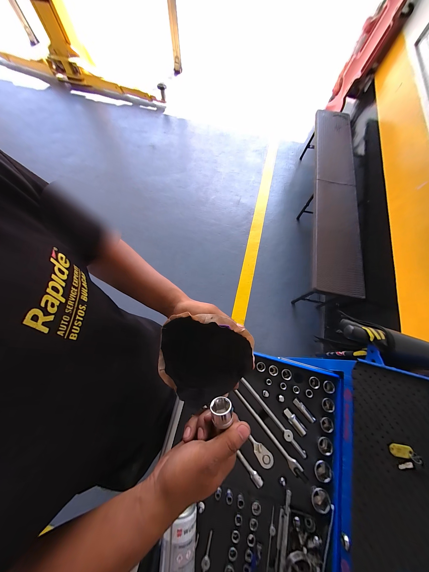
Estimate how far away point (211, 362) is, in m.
0.285
